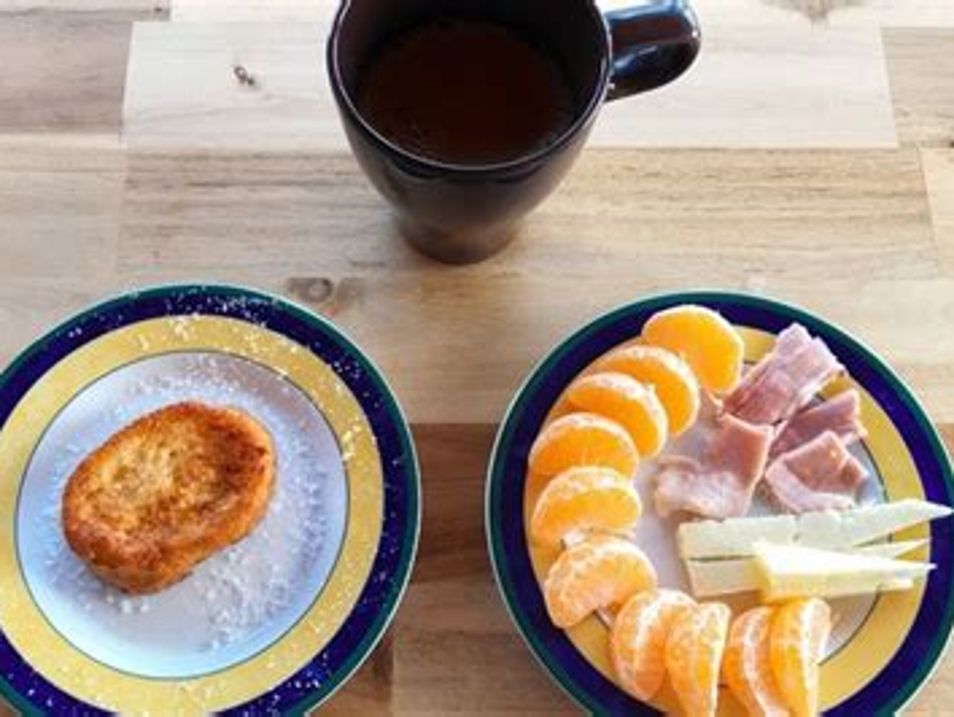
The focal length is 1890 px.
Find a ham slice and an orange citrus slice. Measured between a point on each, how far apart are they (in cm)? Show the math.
Ham slice: at (782, 378), depth: about 81.3 cm
Orange citrus slice: at (594, 578), depth: about 76.3 cm
Gap across the image: about 11.7 cm
Depth gap = 81.3 - 76.3 = 5.0 cm
Distance = sqrt(gap across the image^2 + depth gap^2) = sqrt(11.7^2 + 5.0^2) = 12.7 cm
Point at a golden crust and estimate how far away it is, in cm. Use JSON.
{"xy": [168, 494], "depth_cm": 79.2}
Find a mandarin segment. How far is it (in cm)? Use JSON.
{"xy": [583, 505], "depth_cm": 77.1}
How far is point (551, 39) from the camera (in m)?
0.827
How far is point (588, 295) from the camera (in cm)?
87.8
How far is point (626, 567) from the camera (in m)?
0.765
